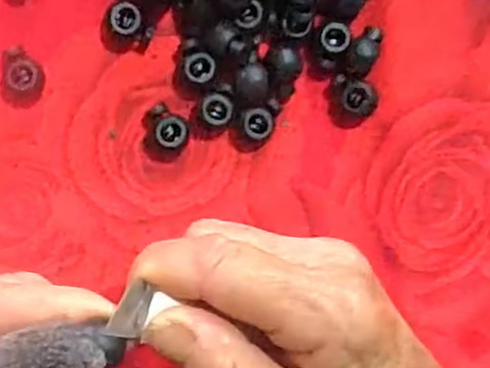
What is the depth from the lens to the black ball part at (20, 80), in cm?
26.3
